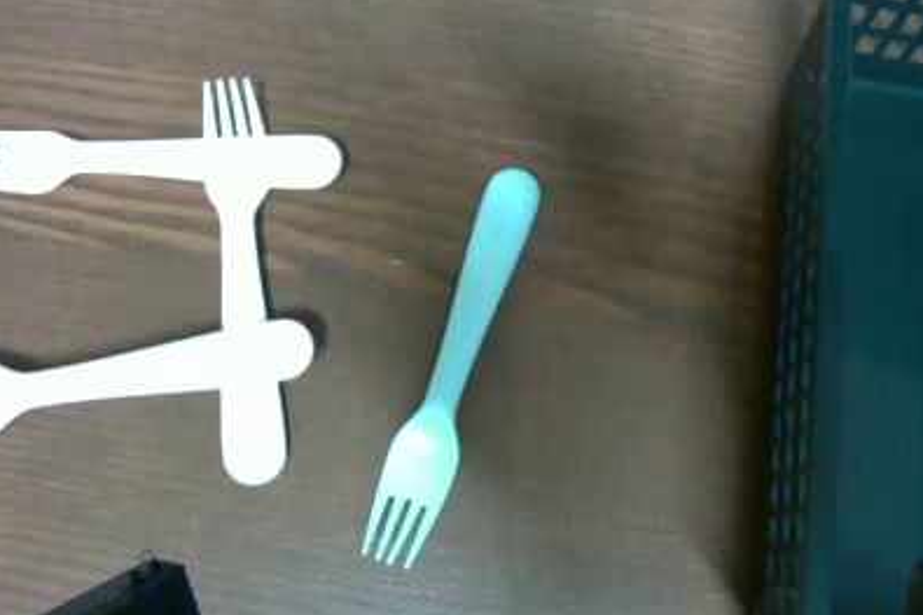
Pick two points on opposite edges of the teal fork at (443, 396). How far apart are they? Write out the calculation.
Real span ~ 16.1 cm
Edges: (388, 564), (519, 171)
Span in pixels = sqrt((519 - 388)**2 + (564 - 171)**2) = 414 px
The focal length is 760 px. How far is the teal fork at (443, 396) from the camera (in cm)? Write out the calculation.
Depth = focal length * real span / span in pixels = 760 * 16.1 / 414 = 29.6 cm
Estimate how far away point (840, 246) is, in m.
0.225
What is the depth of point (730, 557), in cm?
28.3
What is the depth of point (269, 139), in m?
0.304
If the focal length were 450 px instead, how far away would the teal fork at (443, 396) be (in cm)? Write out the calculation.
Depth = focal length * real span / span in pixels = 450 * 16.1 / 414 = 17.5 cm
